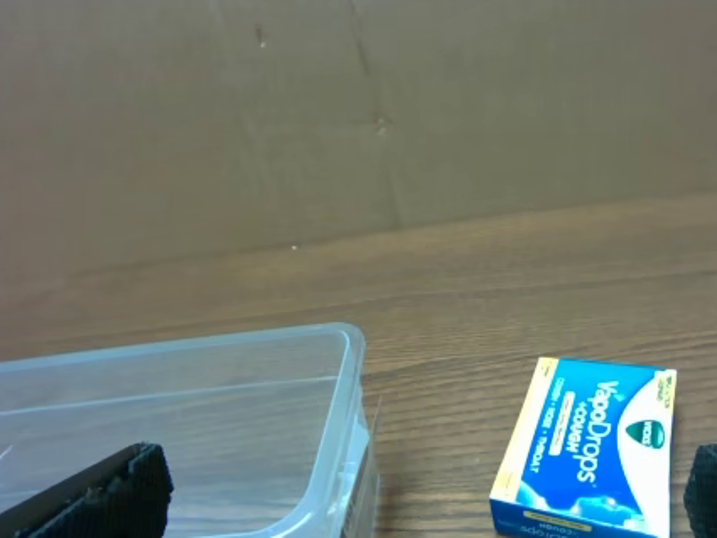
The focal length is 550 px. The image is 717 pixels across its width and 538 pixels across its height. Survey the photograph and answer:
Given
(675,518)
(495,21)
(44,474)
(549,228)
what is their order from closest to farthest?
(675,518)
(44,474)
(495,21)
(549,228)

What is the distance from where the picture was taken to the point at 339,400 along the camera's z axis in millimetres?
247

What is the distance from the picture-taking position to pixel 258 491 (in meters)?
0.338

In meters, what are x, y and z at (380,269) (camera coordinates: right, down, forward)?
(0.024, 0.000, 0.562)

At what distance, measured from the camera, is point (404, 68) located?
0.556 metres

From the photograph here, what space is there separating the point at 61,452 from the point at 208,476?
0.345ft

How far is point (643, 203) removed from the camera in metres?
0.552

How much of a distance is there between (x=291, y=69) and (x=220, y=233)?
0.221 metres

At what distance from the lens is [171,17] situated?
0.576m

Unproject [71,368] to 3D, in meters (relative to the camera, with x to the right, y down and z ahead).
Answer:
(-0.173, 0.060, 0.351)

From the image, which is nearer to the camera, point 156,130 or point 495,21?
point 495,21

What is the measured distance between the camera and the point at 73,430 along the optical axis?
0.375m

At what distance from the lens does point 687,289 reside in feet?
1.326

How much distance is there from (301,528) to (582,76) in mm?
499

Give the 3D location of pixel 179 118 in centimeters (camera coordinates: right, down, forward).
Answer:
(-19.5, -16.6, 62.9)

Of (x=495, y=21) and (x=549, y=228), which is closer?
(x=495, y=21)

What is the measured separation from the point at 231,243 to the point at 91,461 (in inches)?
13.82

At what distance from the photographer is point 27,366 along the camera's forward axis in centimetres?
35.8

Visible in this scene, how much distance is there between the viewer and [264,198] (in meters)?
0.659

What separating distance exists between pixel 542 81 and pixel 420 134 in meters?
0.135

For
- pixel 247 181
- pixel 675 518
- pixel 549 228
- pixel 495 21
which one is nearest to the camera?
pixel 675 518

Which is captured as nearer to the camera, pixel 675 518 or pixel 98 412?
pixel 675 518

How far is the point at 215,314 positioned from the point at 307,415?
0.859 ft
